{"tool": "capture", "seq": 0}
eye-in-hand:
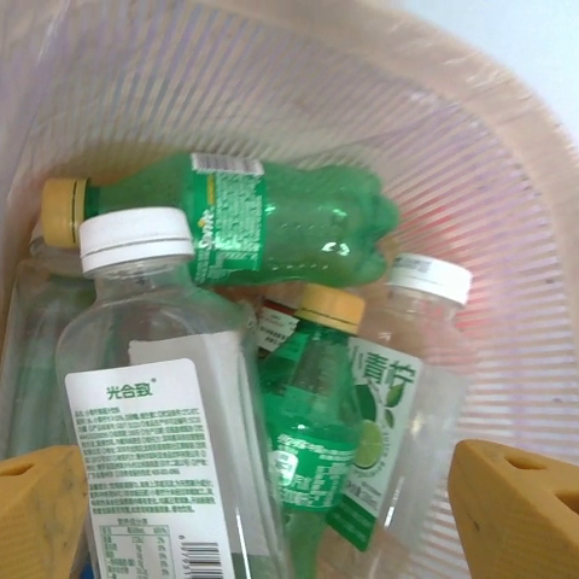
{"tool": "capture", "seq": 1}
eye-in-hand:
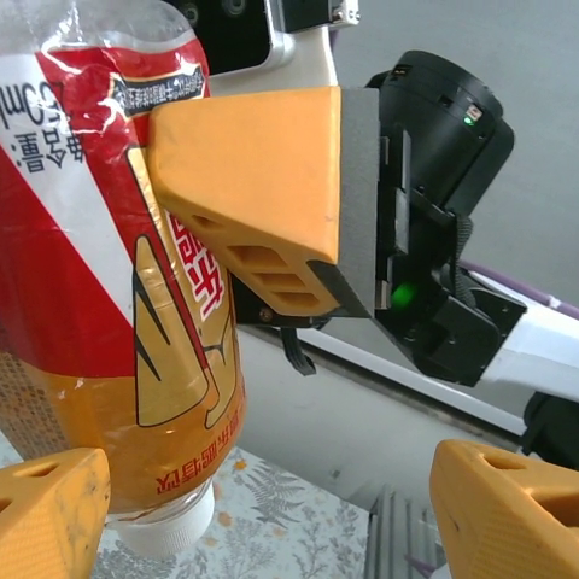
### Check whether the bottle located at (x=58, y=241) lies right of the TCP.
no

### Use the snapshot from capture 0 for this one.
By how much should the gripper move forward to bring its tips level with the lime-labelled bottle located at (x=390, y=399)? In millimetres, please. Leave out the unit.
108

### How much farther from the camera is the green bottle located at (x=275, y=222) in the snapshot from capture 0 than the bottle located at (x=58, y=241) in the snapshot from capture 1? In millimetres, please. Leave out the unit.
139

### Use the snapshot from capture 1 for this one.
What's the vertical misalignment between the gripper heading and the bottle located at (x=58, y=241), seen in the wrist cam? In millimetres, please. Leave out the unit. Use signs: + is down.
-49

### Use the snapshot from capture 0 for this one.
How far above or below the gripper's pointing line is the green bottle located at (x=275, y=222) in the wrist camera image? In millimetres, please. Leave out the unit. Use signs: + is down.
-9

